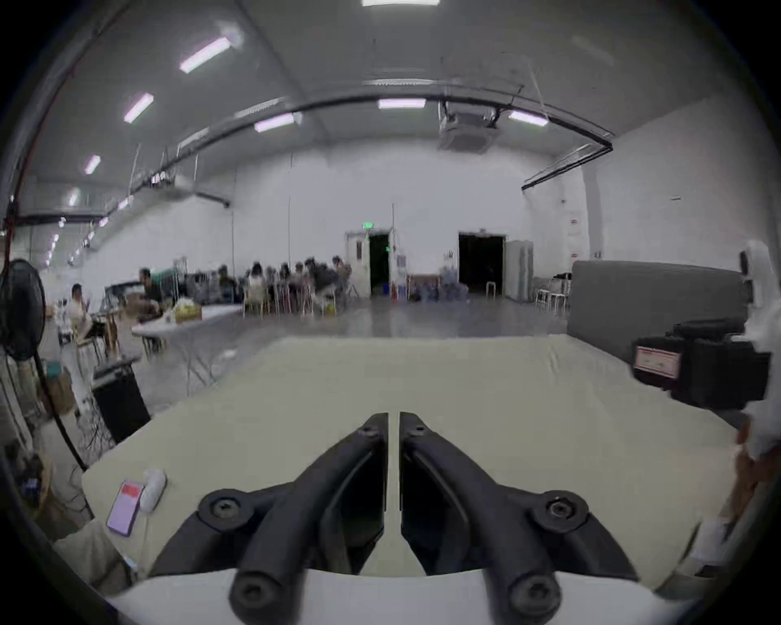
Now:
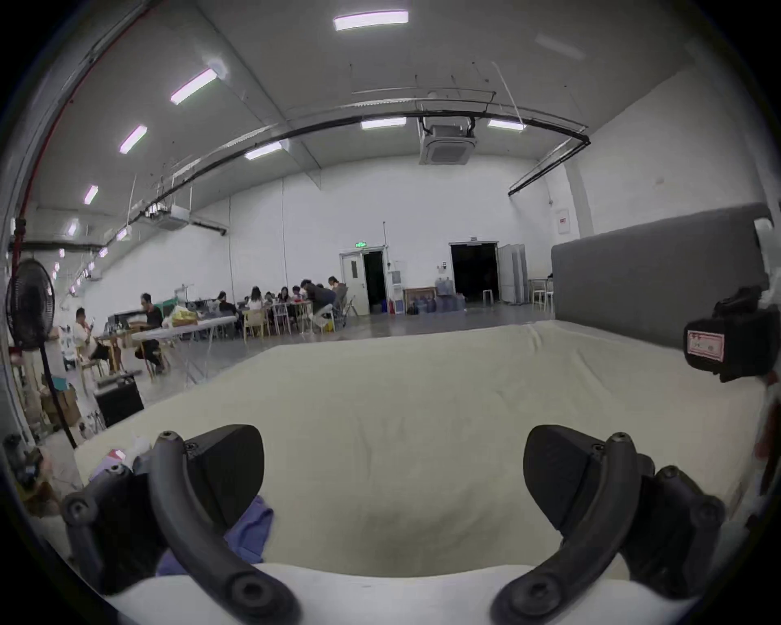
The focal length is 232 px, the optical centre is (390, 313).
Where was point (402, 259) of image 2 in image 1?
[408, 244]
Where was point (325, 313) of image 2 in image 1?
[327, 295]
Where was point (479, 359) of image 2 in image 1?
[501, 379]
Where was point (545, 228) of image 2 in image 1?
[555, 228]
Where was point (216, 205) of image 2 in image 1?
[221, 176]
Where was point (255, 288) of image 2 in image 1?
[256, 264]
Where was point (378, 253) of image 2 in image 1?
[385, 235]
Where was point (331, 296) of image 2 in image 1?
[334, 277]
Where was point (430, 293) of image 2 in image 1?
[434, 281]
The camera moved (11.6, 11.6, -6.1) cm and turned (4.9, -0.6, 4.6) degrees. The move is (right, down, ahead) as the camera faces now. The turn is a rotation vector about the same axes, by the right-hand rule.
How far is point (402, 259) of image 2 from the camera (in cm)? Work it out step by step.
Same point in image 1: (408, 244)
Lens distortion: small
With the camera's turn undone = (408, 244) rotated by (-4.9, 0.6, -4.6) degrees = (405, 264)
Parallax in y = 264 - 259 = 5 px, too small to triangulate
Estimated depth ≈ 714.1 cm
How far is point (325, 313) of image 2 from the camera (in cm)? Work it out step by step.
Same point in image 1: (327, 295)
Lens distortion: small
With the camera's turn undone = (327, 295) rotated by (-4.9, 0.6, -4.6) degrees = (329, 320)
Parallax in y = 320 - 313 = 7 px, too small to triangulate
Estimated depth ≈ 495.5 cm
